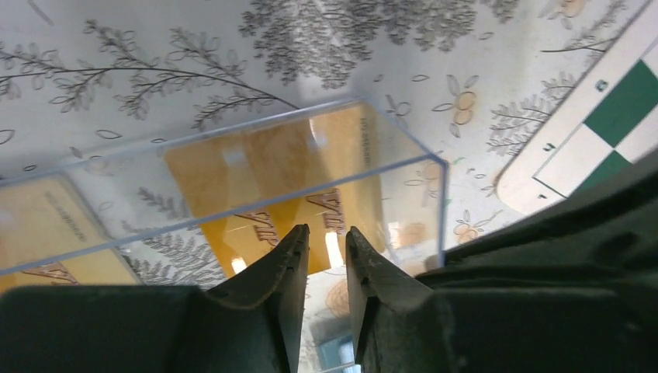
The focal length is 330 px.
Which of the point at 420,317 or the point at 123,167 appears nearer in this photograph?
the point at 420,317

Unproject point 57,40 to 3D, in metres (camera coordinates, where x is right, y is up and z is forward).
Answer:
(-0.091, 0.050, 0.110)

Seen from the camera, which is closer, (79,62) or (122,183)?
(79,62)

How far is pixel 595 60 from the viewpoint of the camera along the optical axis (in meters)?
0.160

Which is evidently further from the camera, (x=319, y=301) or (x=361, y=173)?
(x=319, y=301)

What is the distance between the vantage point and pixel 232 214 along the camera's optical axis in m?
0.154

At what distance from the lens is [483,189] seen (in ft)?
0.621

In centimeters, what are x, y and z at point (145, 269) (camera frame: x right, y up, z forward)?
(-9.3, -4.0, 16.7)

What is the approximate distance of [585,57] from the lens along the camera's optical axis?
0.519 ft

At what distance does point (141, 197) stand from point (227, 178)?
0.039 meters

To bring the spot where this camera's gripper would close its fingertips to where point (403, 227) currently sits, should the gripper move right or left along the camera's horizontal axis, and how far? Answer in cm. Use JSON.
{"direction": "right", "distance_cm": 4.3}

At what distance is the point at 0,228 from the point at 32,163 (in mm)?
34

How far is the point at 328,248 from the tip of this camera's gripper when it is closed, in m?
0.029

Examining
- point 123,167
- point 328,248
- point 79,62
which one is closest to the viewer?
point 79,62

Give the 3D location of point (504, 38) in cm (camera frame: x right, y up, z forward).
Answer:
(7.6, 6.6, 14.4)

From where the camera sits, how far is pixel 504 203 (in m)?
0.199

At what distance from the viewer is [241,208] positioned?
0.506 feet

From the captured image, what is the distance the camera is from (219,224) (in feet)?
0.517

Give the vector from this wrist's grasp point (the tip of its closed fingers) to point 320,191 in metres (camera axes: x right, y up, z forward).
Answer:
(-0.003, 0.018, 0.002)

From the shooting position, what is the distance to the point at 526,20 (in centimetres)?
14.2

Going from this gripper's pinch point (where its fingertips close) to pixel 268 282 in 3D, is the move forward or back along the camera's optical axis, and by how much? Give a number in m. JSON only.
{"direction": "back", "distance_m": 0.066}

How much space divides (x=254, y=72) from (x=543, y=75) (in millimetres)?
136

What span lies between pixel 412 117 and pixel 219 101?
0.086m

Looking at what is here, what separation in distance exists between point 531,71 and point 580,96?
3.6cm

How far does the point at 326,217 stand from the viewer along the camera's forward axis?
0.161 m

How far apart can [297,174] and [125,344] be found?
0.121 meters

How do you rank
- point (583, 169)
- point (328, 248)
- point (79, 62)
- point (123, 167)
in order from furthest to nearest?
point (583, 169)
point (328, 248)
point (123, 167)
point (79, 62)
